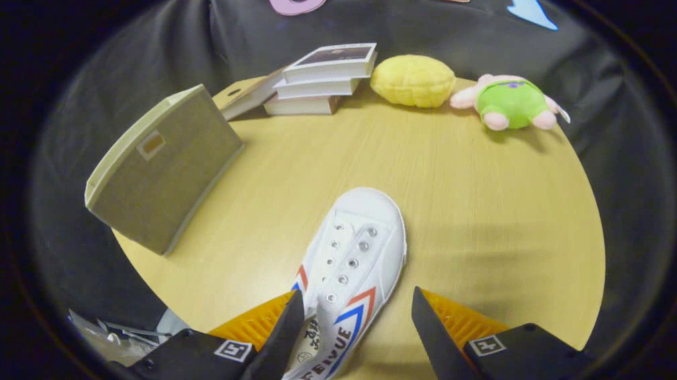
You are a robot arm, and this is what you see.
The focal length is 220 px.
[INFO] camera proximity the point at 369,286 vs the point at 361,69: point at 369,286
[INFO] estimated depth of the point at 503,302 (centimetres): 15
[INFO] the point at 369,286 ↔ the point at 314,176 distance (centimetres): 20
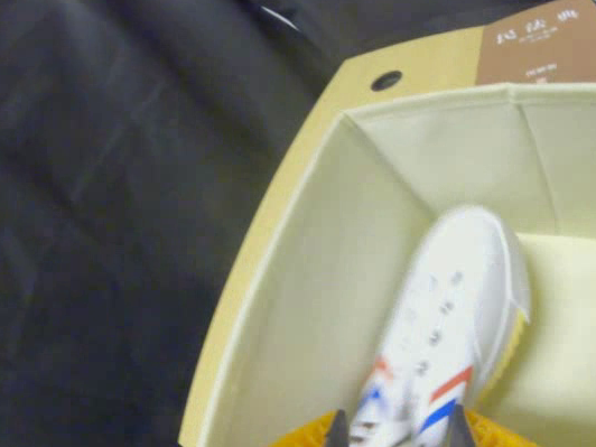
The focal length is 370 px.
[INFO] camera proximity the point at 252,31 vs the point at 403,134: point at 403,134
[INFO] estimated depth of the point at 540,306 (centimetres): 20
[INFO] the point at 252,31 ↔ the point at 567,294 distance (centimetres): 89
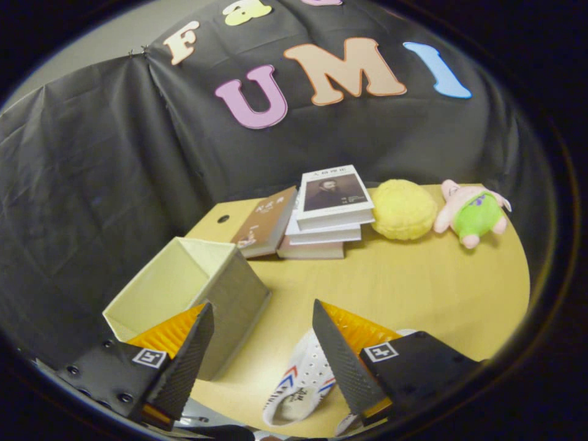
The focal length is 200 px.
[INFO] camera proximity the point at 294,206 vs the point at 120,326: point at 120,326
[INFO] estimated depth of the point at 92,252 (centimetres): 52
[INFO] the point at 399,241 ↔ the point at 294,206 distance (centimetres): 30
